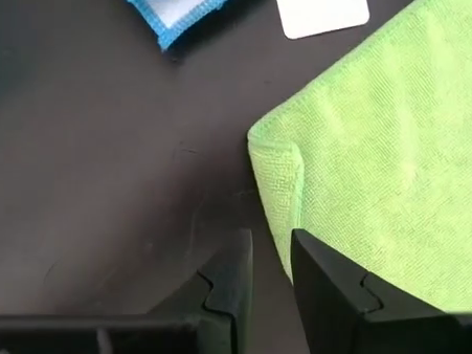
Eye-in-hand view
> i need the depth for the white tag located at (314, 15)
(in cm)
19.1
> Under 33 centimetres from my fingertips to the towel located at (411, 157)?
yes
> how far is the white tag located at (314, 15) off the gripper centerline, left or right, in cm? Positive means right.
3.1
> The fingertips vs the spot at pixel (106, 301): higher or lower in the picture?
higher
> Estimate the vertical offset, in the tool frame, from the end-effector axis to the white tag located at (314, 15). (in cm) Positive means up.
8.2
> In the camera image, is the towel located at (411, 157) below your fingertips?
no
